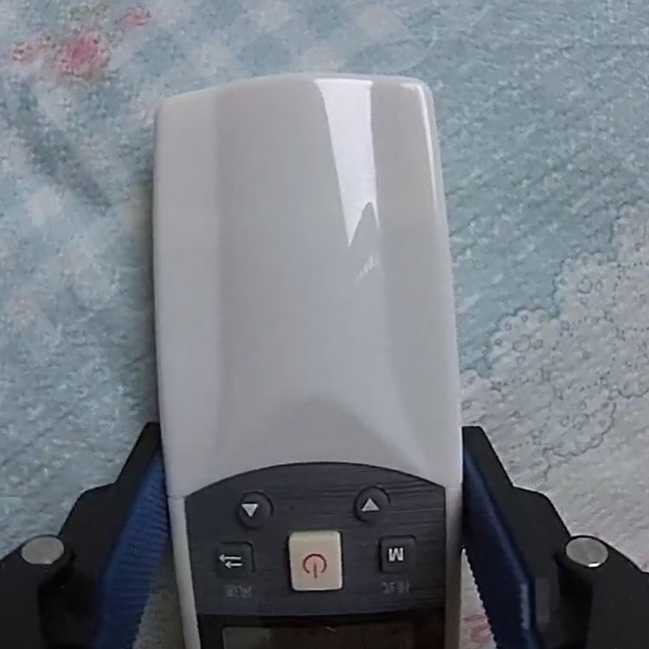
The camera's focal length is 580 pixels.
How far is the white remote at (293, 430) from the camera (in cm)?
10.7
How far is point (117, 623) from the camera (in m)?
0.073
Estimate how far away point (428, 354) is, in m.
0.103
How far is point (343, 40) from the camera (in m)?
0.125
